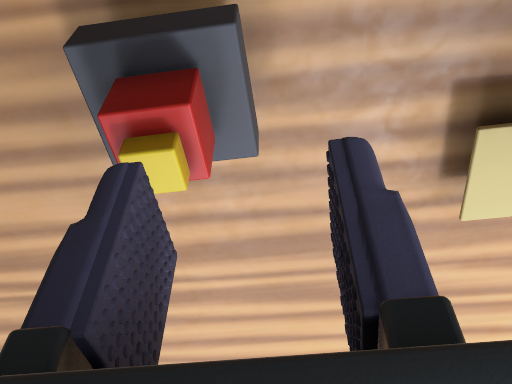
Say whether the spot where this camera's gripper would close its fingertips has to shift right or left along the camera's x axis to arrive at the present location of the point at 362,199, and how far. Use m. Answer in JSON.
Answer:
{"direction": "right", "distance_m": 0.026}

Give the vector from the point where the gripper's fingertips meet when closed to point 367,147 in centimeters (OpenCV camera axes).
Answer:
(3.0, -1.4, -2.0)

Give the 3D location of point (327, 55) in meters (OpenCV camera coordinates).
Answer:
(0.061, -0.117, 0.398)

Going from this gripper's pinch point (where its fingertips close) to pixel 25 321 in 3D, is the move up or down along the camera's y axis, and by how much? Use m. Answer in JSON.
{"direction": "down", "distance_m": 0.021}

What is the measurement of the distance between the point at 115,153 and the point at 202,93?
7.2 centimetres

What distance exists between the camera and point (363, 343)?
0.273ft

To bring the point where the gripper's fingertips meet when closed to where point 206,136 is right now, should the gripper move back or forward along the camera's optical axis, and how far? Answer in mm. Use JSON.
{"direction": "forward", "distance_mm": 188}

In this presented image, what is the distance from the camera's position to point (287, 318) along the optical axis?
651mm

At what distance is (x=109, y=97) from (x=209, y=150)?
0.244 feet

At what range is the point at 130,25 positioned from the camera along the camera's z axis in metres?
0.326

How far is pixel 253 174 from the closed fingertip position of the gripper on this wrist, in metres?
0.353

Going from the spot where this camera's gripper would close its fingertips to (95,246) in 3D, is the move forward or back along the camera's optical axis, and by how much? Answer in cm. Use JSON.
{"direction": "back", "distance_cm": 3.4}

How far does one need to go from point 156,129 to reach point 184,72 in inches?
1.92

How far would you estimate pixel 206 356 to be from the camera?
2.357 ft

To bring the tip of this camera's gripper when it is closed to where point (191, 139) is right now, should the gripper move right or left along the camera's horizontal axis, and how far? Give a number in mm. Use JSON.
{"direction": "left", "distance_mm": 38}

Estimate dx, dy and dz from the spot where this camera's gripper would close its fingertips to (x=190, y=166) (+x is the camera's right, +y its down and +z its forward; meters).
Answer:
(-0.041, -0.020, 0.180)

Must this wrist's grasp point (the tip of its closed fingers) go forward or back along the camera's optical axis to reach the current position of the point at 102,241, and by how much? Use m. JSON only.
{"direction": "back", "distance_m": 0.032}

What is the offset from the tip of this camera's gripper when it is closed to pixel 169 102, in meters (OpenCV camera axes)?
(-0.050, -0.058, 0.153)

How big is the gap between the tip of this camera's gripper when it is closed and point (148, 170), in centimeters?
17.0

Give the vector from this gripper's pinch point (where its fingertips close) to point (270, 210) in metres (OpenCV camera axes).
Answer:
(0.019, 0.017, 0.386)
